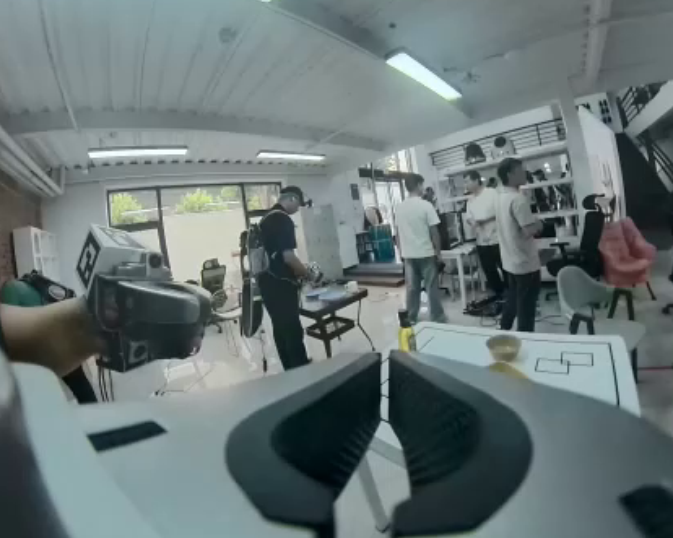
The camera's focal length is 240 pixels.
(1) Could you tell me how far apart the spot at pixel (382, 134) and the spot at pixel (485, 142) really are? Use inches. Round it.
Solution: 129 inches
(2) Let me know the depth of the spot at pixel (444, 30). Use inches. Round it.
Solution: 54 inches
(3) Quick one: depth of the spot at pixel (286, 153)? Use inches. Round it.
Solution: 137 inches
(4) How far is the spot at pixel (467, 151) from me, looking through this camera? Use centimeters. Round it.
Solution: 309 centimeters
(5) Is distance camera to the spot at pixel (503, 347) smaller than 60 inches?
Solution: yes
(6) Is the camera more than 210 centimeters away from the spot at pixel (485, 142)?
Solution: yes
